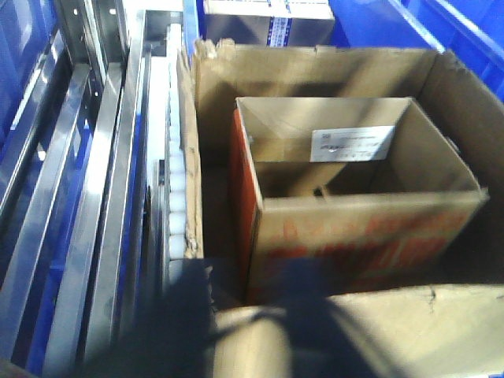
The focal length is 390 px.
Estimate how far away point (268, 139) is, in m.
0.389
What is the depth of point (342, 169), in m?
0.437
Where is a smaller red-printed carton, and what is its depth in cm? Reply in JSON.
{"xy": [354, 184], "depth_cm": 46.1}
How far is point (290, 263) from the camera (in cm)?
32.0
